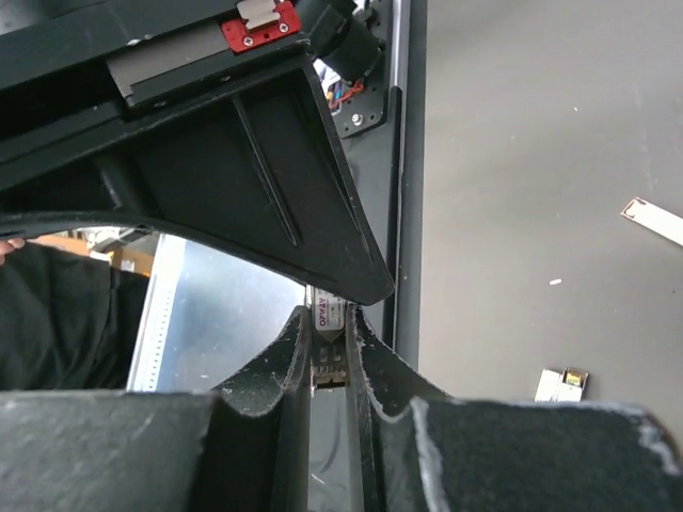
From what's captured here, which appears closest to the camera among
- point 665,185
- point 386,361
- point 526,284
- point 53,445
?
point 53,445

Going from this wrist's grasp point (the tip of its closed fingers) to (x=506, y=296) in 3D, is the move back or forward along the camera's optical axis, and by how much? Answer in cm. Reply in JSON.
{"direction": "forward", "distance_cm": 18.2}

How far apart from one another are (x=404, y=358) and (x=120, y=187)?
1.054ft

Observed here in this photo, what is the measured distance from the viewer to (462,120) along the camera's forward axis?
1.347 ft

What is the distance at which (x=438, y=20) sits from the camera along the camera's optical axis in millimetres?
473

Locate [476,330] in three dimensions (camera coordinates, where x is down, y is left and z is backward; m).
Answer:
(0.058, -0.111, -0.341)

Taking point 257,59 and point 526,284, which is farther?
point 526,284

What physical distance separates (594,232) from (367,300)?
23.6 cm

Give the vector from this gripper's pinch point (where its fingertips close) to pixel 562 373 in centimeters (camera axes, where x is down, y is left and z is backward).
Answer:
(5.8, -15.6, -13.6)

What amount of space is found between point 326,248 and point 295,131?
37 millimetres

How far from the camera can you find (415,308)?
1.286 feet

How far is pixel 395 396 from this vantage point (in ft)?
0.24

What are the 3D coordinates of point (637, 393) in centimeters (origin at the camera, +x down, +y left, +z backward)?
(8.3, -18.3, -25.6)

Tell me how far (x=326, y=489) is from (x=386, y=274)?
13.05 inches

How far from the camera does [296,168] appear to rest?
0.13 metres

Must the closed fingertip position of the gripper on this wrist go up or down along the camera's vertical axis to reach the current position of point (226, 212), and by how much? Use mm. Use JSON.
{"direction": "up", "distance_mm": 34}

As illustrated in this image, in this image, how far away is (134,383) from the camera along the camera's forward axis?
762 mm

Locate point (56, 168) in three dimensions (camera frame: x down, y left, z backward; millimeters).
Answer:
(-22, 68, -98)

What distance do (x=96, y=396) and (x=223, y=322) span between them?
0.60 metres

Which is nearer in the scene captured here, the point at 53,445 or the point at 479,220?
the point at 53,445

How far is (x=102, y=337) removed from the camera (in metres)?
0.90

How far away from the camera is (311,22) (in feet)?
1.40

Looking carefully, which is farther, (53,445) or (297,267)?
(297,267)

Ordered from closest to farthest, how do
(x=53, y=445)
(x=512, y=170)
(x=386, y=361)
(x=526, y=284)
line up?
(x=53, y=445) → (x=386, y=361) → (x=526, y=284) → (x=512, y=170)

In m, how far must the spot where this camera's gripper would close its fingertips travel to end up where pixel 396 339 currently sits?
0.26

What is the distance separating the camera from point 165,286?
788 millimetres

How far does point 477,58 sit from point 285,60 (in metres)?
0.37
